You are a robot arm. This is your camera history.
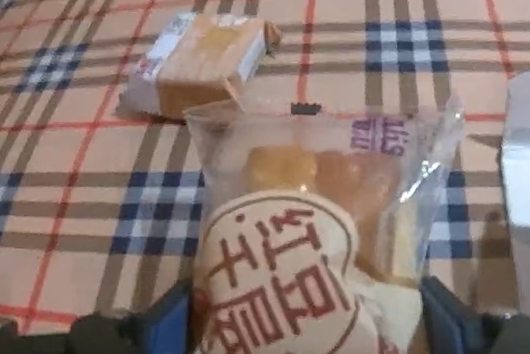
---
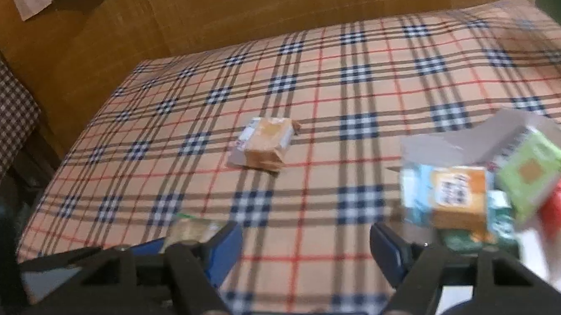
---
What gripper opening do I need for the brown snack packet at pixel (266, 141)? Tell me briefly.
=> My estimate is 5.4 centimeters.
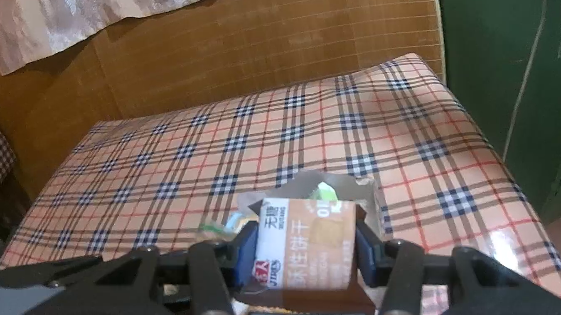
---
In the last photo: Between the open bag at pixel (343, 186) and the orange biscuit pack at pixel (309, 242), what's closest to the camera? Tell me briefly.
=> The orange biscuit pack is closer to the camera.
